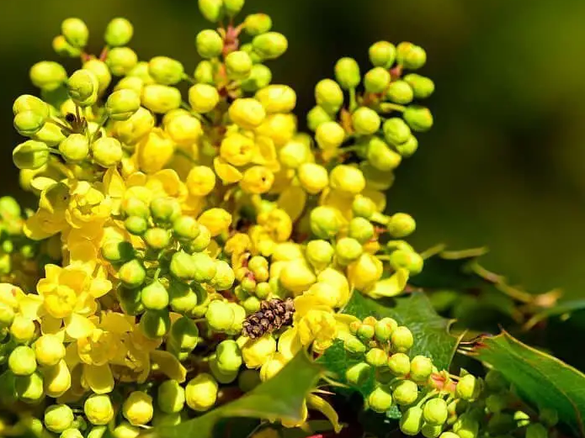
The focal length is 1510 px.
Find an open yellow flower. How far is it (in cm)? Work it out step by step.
Position in the image: (72, 297)
Endpoints: (56, 265), (87, 335)
Size in the image = sqrt((87 - 56)^2 + (335 - 265)^2) = 77 px
Actual size ≈ 1.2 cm
Distance = focal length * actual size / size in the image = 1510 * 1.2 / 77 = 23.5 cm
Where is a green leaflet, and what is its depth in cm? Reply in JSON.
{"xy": [247, 406], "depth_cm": 21.6}
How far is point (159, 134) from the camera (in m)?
0.260
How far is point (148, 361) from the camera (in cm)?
24.6
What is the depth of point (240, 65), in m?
0.266
